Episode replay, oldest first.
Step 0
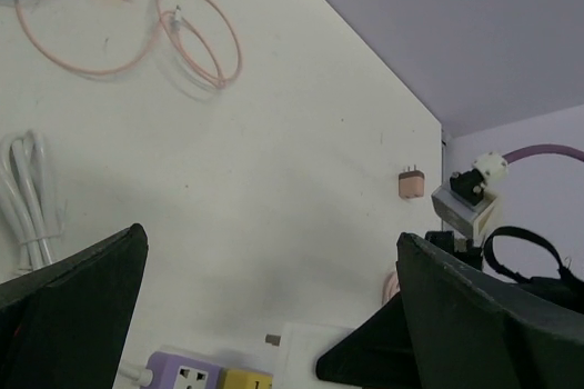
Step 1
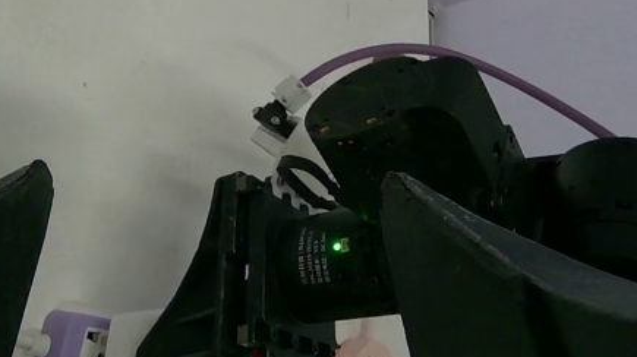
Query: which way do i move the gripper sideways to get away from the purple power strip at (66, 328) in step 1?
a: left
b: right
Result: b
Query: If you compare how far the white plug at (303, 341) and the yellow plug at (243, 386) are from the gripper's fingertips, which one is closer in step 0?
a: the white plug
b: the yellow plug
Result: a
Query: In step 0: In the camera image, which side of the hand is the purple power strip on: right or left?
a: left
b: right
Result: a
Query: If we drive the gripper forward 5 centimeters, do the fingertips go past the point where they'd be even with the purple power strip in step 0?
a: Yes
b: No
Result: a
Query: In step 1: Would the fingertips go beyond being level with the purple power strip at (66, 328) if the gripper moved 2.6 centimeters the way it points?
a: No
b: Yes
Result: a
